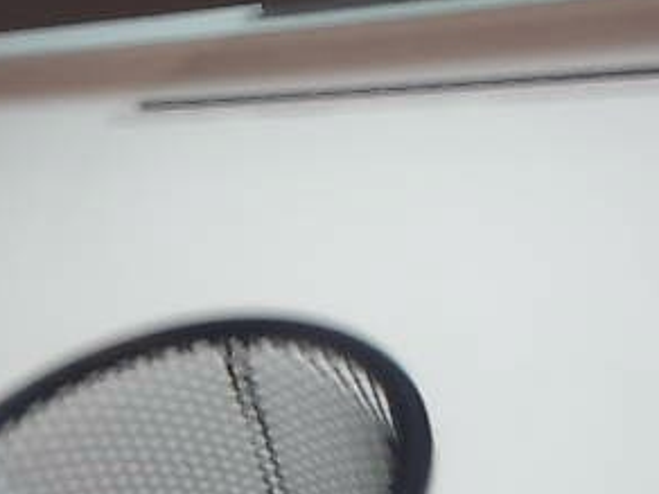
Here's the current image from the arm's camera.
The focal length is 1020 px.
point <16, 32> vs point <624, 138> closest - point <624, 138>
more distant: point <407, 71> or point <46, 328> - point <407, 71>
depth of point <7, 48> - 88.5 centimeters
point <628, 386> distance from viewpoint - 30.8 centimeters
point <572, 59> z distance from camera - 55.8 centimeters
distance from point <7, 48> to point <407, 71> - 43.1 centimeters
